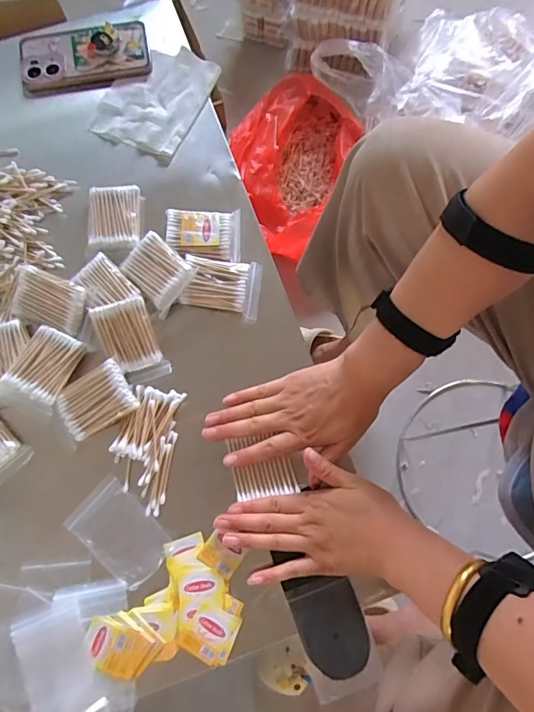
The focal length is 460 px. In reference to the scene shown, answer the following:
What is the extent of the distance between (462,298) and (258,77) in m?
1.01

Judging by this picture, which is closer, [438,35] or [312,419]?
[312,419]

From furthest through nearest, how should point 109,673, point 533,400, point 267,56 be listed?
point 267,56 > point 533,400 > point 109,673

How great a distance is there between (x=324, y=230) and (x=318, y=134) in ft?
1.57

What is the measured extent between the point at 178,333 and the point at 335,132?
76.0 centimetres

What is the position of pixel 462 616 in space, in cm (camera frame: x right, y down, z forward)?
(14.3, 19.1, 33.5)

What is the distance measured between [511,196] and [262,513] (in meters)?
0.34

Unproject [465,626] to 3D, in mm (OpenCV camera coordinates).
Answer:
(144, 196, 332)

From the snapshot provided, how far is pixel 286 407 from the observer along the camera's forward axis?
0.46 metres

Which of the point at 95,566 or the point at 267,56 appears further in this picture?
the point at 267,56

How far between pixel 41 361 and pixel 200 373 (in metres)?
0.17

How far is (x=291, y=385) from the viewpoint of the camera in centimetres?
47.1

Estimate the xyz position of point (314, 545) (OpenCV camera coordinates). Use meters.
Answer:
(0.045, 0.179, 0.432)

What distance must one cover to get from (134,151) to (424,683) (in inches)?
25.70

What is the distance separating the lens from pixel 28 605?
436 millimetres

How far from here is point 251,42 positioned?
1078 mm

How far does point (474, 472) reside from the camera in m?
0.91

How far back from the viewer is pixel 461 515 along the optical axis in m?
0.88

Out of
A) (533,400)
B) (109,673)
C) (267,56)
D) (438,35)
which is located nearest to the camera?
(109,673)

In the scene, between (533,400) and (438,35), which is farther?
(438,35)

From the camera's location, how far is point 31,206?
52.9cm

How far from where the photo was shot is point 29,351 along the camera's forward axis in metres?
0.47

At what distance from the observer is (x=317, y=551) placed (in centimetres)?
43.1
